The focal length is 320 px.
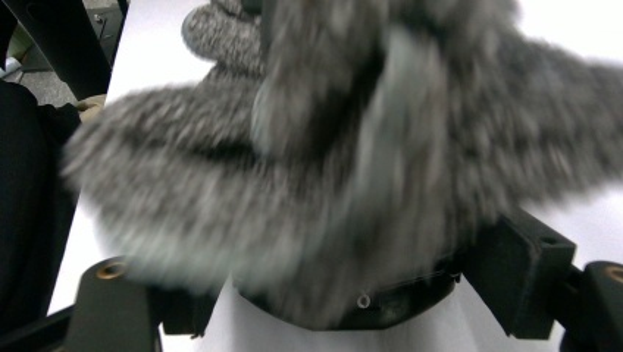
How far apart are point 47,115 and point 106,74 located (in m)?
0.19

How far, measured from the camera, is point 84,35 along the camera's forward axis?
1.223 feet

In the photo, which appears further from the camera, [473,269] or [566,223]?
[566,223]

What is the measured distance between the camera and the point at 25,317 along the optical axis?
0.558 ft

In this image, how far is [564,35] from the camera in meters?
0.17

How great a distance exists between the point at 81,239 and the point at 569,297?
150 millimetres

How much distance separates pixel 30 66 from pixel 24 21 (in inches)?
39.76

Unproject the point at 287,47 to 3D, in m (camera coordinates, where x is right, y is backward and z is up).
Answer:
(-0.005, -0.061, 0.024)

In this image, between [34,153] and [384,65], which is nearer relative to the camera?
[384,65]

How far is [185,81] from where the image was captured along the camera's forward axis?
156 mm

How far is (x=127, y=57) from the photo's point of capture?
0.540 ft

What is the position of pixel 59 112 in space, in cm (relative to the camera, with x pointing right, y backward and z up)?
(-22.0, -27.7, 5.6)

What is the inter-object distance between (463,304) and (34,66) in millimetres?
1455

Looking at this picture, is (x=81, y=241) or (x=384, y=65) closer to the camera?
(x=384, y=65)

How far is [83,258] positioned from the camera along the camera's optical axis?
0.387ft

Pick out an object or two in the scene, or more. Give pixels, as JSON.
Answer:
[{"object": "sock", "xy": [331, 147]}]

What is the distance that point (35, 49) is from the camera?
1.11m

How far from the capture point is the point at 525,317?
0.213 feet
